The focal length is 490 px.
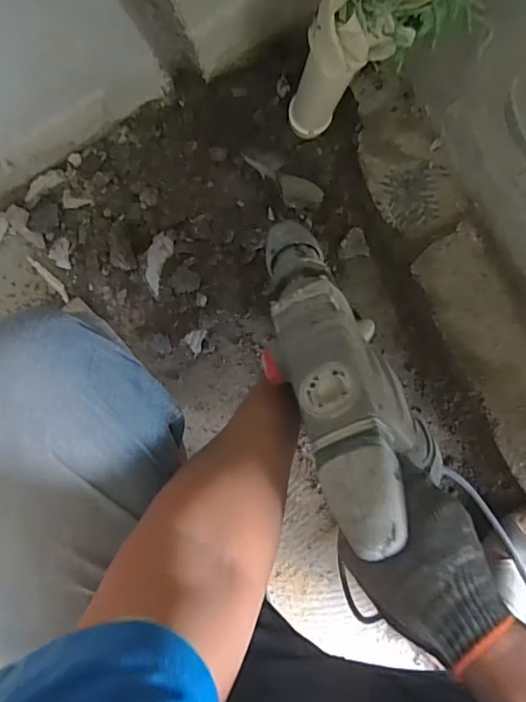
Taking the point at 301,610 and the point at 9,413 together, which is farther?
the point at 301,610

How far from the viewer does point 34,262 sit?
2.165 feet

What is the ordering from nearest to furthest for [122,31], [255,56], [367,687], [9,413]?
[9,413] < [367,687] < [122,31] < [255,56]

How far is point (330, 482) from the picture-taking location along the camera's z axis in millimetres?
334

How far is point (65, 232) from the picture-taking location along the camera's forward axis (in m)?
0.65

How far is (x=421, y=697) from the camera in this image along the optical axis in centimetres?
37.7

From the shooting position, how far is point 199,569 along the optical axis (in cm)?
27.0

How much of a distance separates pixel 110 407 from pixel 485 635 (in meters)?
0.27

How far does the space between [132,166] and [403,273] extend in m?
0.39

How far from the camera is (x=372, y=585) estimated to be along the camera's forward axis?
318 mm

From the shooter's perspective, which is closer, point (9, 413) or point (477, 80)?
point (9, 413)

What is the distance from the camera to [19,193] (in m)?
0.64

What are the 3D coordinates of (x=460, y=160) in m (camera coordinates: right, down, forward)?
(0.252, -0.243, 0.627)

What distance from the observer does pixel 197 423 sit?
2.214 feet

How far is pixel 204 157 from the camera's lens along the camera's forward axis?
62.8 centimetres

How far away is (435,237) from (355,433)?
412 mm

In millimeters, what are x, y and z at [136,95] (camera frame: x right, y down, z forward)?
(-151, -305, 586)

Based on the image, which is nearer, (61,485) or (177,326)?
(61,485)

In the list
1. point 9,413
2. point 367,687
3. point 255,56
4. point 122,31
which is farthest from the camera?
point 255,56

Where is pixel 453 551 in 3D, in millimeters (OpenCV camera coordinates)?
(119, 125, 305)

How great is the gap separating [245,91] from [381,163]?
205mm

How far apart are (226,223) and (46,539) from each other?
45.5 cm

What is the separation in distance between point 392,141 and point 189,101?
27.0 centimetres
